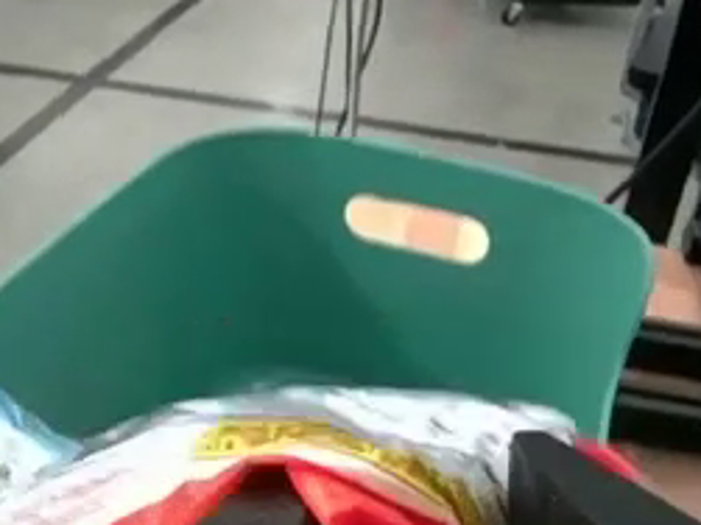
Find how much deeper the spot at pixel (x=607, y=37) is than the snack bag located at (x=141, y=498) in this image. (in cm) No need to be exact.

331

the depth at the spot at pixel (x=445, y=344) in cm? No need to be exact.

39

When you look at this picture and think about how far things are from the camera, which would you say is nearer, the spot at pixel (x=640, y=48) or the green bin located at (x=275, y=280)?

green bin located at (x=275, y=280)

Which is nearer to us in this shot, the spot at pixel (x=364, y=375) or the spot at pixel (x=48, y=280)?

spot at pixel (x=48, y=280)

